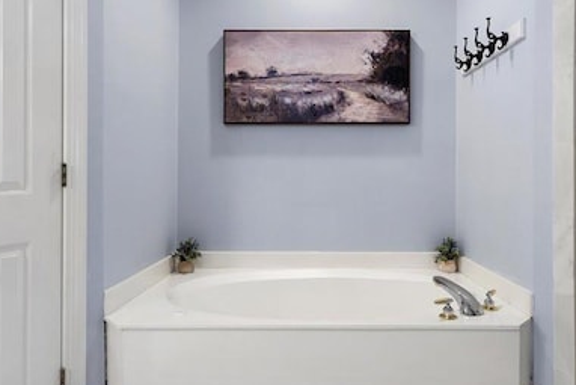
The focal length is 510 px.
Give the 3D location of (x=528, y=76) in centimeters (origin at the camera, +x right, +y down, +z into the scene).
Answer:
(104, -50, 214)

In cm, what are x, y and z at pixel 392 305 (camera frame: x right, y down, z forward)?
(59, 63, 285)

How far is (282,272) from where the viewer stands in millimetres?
3034

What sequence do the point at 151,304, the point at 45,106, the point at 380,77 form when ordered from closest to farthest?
the point at 45,106 → the point at 151,304 → the point at 380,77

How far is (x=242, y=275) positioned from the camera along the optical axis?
2977 millimetres

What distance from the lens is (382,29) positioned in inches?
120

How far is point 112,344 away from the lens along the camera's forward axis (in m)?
2.21

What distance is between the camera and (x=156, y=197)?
2.78m

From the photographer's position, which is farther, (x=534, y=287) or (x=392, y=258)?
(x=392, y=258)

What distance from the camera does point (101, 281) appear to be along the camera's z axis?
2.23 meters

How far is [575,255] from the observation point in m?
1.92

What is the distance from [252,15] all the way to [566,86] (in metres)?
1.87

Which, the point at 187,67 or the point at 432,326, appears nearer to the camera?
the point at 432,326

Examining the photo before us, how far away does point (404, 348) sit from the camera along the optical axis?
82.4 inches

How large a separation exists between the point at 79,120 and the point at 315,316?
65.5 inches

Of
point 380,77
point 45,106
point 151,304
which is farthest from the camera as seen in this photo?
point 380,77

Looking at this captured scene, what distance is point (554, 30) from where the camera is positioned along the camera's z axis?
6.40 feet

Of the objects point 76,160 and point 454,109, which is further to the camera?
point 454,109

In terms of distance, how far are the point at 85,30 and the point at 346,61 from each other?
151 cm

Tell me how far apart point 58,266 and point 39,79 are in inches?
28.4

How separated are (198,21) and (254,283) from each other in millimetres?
1602

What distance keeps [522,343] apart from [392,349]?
1.76ft

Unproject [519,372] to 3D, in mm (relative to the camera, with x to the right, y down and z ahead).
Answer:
(950, 734, 2077)
